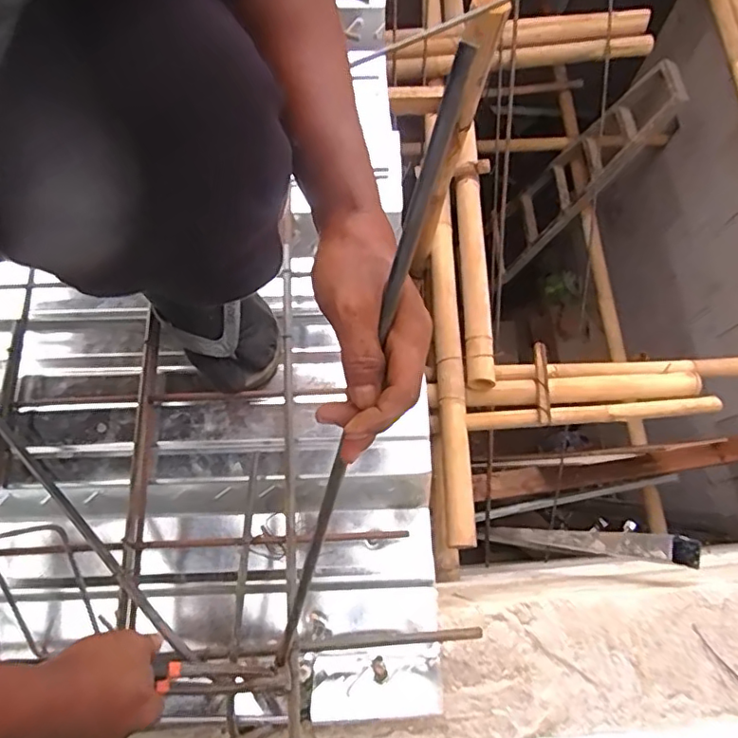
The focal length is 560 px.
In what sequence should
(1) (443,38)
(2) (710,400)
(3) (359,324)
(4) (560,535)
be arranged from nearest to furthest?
1. (3) (359,324)
2. (4) (560,535)
3. (2) (710,400)
4. (1) (443,38)

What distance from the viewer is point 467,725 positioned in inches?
22.56

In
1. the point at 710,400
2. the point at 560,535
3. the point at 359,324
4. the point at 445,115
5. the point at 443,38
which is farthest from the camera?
the point at 443,38

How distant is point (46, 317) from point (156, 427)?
23.3 cm

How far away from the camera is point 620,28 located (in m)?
2.263

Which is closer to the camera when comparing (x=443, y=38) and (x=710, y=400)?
(x=710, y=400)

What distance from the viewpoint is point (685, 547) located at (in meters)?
0.618

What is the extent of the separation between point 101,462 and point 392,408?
1.365ft

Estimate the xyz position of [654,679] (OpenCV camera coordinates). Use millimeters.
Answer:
(301, 327, 593)

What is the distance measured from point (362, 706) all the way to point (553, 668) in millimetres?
205

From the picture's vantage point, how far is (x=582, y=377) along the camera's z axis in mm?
1861

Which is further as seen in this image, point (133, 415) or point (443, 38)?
point (443, 38)

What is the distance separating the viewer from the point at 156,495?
608 mm

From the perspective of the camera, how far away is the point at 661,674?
595 mm

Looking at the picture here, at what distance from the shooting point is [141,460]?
58.1cm

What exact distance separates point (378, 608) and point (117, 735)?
0.987 ft

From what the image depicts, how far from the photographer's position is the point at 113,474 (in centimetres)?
58.6

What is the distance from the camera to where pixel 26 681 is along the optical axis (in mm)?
325

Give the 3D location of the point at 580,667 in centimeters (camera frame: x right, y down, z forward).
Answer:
(22.3, 31.6, 59.7)

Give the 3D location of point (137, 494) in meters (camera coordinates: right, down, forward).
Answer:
(-0.234, 0.127, 0.568)

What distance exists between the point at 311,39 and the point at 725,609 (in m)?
0.690

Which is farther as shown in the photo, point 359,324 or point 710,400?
point 710,400

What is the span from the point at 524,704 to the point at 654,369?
5.126 feet
